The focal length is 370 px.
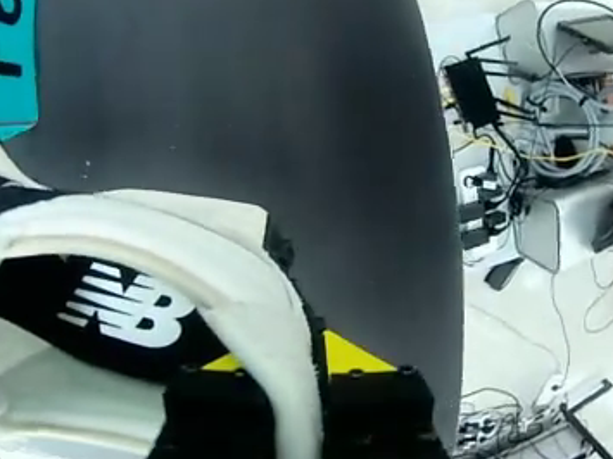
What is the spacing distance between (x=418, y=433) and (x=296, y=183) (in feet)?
0.91

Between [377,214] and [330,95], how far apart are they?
11.9 centimetres

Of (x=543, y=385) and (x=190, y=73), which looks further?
(x=543, y=385)

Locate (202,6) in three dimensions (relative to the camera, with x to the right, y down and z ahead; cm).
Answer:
(-9.7, -20.9, 28.5)

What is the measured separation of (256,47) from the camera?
0.979 ft

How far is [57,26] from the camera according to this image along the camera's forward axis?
277 millimetres

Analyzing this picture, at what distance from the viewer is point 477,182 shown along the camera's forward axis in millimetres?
967

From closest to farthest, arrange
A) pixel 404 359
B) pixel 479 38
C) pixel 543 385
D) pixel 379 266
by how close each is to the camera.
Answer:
pixel 379 266 < pixel 404 359 < pixel 479 38 < pixel 543 385

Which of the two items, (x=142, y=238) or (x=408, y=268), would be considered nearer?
(x=142, y=238)

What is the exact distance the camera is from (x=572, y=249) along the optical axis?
828mm

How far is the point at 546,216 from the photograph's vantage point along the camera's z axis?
2.813 feet

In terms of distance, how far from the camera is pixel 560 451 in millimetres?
1207

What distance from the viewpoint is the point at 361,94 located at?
31.3 cm

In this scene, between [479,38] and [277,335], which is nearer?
[277,335]

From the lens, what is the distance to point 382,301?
1.189ft

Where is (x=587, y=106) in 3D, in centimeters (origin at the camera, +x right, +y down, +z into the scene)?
(75.1, -30.9, 70.8)

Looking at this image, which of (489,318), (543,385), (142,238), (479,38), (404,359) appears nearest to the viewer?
(142,238)

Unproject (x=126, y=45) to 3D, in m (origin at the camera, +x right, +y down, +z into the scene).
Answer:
(-0.175, -0.177, 0.290)

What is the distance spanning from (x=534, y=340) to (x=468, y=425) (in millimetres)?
472

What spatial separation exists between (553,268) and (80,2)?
118.0 centimetres

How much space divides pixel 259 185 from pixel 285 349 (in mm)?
253

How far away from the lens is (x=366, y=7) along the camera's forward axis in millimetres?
292

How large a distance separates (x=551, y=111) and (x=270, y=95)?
3.460 ft
